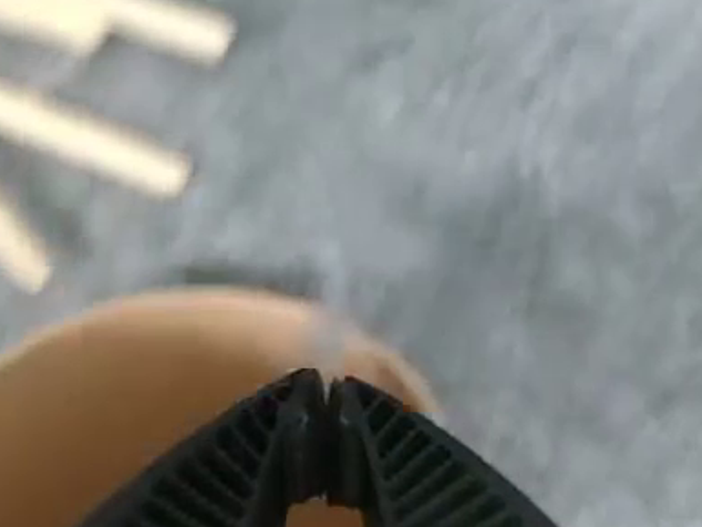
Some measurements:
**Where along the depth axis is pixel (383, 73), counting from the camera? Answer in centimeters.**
13.6 centimeters

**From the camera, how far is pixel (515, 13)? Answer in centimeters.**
13.2 centimeters

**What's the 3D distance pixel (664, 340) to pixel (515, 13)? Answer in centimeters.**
7.1 centimeters

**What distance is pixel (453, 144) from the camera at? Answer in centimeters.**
14.2 centimeters

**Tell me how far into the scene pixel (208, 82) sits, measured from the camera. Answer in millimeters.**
137 millimeters

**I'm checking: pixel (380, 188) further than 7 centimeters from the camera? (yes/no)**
Yes

